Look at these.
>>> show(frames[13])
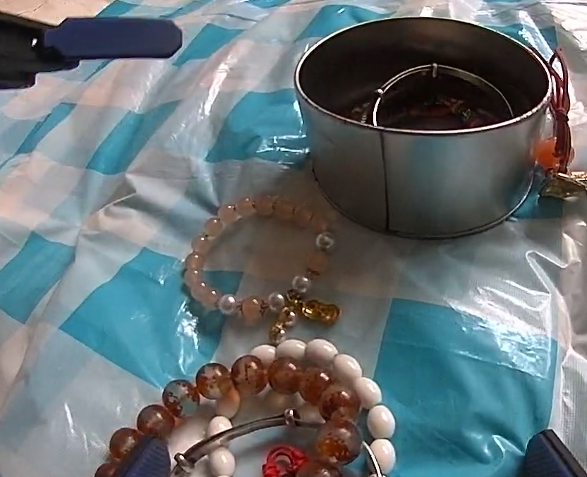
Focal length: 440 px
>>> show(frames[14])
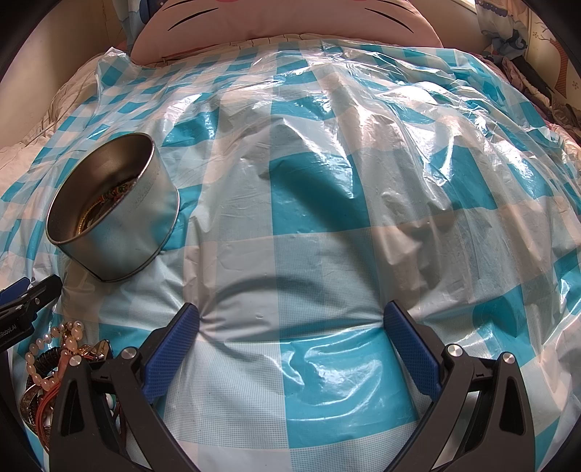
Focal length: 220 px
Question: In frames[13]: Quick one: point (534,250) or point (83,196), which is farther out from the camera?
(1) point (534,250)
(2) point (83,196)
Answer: 2

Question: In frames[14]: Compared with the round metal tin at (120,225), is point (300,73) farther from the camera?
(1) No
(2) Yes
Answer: 2

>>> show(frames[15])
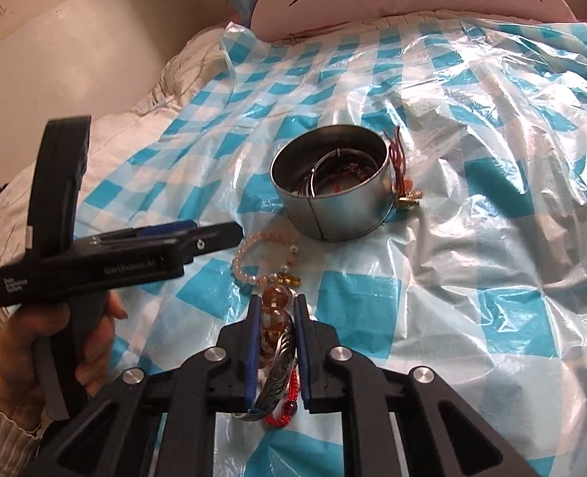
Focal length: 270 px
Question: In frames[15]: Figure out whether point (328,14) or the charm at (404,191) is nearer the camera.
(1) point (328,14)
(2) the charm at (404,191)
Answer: 2

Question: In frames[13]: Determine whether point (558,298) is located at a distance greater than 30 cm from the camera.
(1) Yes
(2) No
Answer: 2

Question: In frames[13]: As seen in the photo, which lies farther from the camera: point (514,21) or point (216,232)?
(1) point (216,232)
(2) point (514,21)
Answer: 2

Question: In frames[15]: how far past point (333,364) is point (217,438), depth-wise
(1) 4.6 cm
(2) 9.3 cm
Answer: 1

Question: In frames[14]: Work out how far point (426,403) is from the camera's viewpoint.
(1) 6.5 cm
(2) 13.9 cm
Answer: 1

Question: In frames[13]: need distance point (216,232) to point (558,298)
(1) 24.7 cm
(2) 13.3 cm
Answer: 2

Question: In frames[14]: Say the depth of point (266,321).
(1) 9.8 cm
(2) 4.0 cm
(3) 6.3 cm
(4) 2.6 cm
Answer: 1

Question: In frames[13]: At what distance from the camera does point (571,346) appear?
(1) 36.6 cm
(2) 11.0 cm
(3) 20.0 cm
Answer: 2

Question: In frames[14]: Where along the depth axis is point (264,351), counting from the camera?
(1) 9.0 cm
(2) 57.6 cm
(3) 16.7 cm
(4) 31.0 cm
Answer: 1

